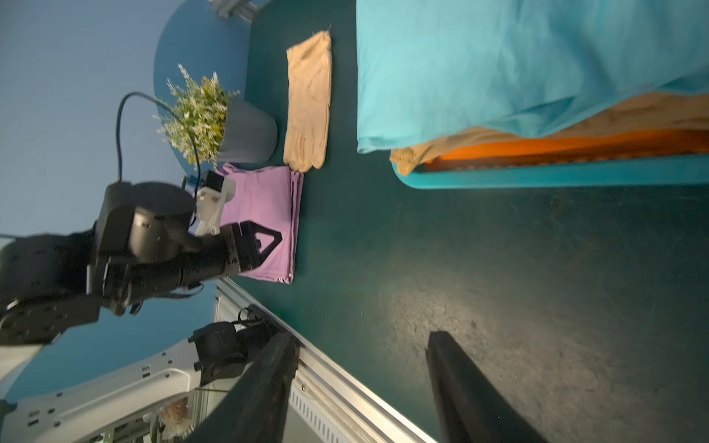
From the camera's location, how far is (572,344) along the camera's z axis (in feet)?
0.738

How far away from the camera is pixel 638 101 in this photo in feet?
0.467

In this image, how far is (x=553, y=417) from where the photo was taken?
0.758ft

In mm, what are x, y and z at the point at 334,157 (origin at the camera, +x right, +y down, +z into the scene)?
(-32, -97, 440)

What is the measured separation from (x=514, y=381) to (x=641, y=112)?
23.8 centimetres

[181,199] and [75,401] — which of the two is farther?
[75,401]

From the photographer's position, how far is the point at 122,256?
24.9 cm

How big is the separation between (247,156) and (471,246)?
1.498 ft

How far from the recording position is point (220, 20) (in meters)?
0.681

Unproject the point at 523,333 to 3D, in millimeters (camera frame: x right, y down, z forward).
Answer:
(170, 110, 248)

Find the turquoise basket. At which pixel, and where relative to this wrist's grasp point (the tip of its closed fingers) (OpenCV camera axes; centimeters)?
(555,176), offset (13.3, -7.6, 7.4)

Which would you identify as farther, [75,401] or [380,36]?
[75,401]

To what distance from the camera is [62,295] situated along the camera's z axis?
9.10 inches

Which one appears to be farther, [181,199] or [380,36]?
[181,199]

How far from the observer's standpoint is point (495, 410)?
0.061m

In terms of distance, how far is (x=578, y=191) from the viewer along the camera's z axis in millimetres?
228

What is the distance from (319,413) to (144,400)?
0.882 ft

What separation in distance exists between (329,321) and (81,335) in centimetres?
60.2
